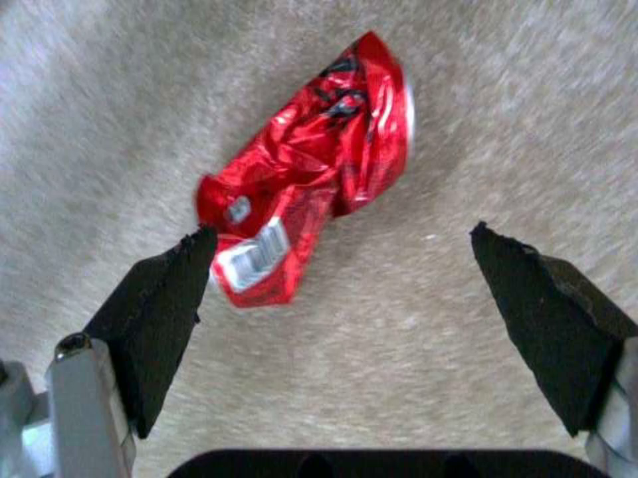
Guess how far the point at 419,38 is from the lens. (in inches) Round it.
8
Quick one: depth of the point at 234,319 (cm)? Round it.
21
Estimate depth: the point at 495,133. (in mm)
197
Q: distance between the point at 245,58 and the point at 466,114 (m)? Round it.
0.15
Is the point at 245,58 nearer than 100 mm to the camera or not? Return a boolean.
false
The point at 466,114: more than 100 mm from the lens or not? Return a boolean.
true
